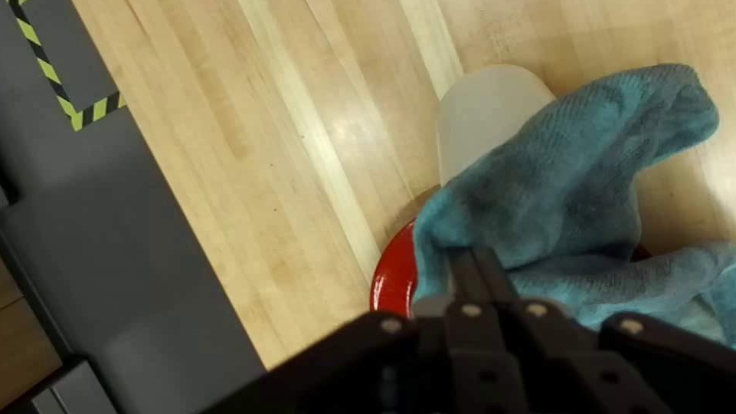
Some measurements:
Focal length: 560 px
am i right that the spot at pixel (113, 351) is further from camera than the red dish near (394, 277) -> yep
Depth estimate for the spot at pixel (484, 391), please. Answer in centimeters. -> 9.1 centimeters
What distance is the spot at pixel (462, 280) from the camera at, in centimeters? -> 14.3 centimeters
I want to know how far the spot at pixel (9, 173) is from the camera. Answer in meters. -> 2.413 meters
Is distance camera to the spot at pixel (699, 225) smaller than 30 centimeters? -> nope
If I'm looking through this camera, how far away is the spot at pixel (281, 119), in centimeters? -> 51.3 centimeters
